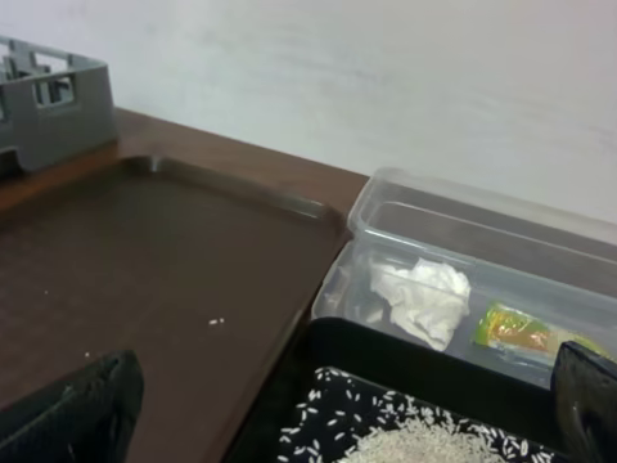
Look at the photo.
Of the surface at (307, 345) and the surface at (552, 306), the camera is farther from the surface at (552, 306).
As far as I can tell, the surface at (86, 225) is 0.42m from the camera.
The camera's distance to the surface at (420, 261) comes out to 0.38m.
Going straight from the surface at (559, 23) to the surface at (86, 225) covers 0.56m.
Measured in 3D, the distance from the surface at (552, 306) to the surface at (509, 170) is 0.23m.
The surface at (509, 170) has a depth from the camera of 0.55m.
